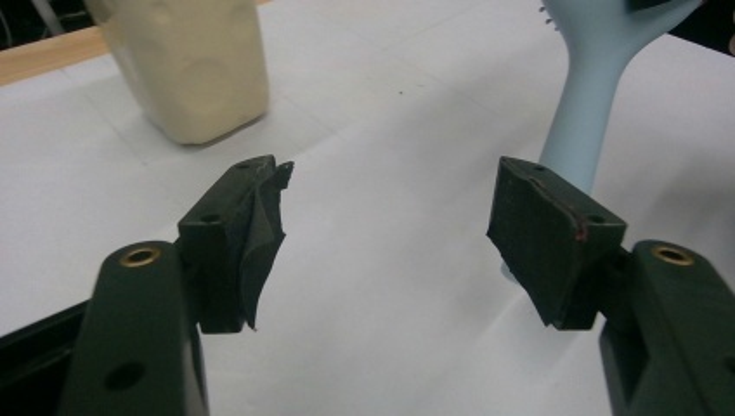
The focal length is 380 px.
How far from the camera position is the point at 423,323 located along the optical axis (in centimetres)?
20.4

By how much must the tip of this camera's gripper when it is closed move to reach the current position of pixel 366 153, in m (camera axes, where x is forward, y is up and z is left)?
(0.174, 0.036, 0.006)

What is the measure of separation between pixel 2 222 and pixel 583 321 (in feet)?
0.995

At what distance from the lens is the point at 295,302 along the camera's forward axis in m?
0.207

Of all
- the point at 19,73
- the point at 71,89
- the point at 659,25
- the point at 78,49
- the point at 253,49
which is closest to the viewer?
the point at 659,25

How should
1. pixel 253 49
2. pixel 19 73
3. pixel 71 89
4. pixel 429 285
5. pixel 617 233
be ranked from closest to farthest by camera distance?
pixel 617 233 < pixel 429 285 < pixel 253 49 < pixel 71 89 < pixel 19 73

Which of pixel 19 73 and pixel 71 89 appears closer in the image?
pixel 71 89

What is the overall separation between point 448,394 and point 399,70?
0.914 feet

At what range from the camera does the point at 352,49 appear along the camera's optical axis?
36.8 centimetres

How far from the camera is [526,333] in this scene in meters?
0.205

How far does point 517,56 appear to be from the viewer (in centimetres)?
38.3

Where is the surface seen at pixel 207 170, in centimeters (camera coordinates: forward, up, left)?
(26.0, 2.6, 11.1)

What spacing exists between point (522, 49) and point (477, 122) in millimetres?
142

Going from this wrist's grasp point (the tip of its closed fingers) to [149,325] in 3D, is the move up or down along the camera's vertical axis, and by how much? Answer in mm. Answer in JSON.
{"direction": "down", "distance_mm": 22}

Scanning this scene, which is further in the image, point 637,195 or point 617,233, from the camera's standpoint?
point 637,195

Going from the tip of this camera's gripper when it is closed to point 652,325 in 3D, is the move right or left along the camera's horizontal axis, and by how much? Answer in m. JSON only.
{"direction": "right", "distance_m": 0.042}

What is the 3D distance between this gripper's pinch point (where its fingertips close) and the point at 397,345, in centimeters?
11.7

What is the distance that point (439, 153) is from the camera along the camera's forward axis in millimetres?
287

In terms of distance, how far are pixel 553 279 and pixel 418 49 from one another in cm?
34.0

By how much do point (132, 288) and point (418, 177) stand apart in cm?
22.3

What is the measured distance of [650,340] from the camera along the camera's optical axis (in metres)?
0.060

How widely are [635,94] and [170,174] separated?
0.411 meters

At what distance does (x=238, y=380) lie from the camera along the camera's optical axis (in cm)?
18.0

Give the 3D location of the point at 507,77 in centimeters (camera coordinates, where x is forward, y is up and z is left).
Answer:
(35.8, 12.6, -13.3)

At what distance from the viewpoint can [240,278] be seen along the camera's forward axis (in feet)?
0.262

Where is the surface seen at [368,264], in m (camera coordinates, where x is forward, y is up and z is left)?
(0.224, -0.033, 0.000)
